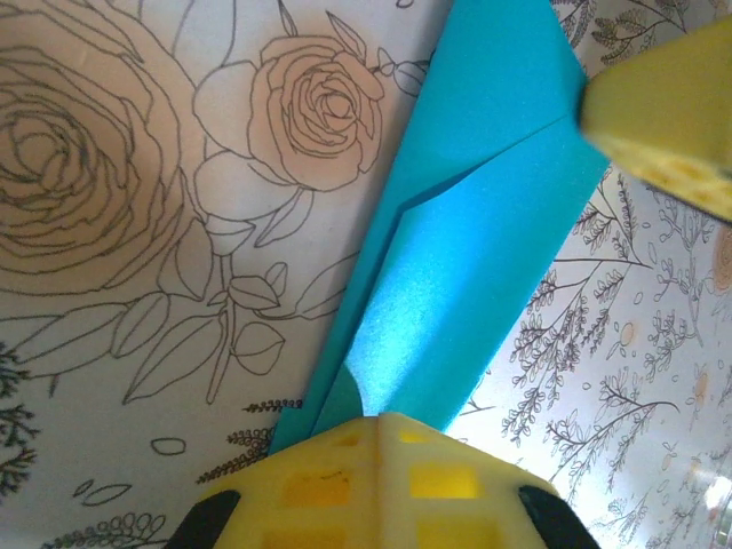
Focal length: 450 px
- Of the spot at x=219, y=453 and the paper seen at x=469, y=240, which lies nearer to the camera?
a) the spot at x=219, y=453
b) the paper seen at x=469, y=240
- a
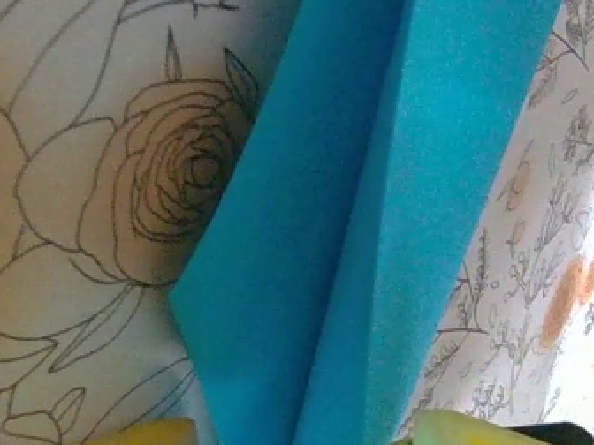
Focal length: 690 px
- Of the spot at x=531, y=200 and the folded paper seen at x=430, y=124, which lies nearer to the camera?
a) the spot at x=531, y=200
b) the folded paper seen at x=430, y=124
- b
